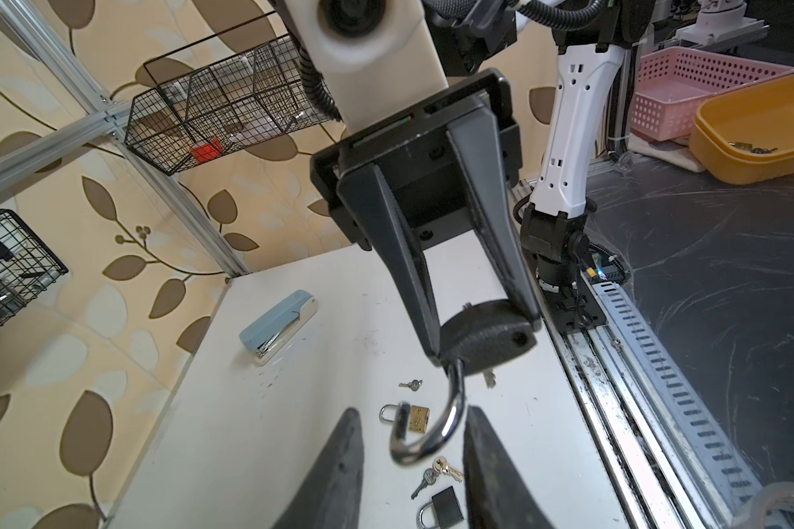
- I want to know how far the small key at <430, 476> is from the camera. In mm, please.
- 398 mm, roughly.
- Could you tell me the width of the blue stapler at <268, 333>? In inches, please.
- That'd be about 2.7 in.
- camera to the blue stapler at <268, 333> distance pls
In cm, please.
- Roughly 59.7 cm from the viewpoint.
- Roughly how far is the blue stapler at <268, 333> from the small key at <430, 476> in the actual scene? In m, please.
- They're about 0.373 m apart.
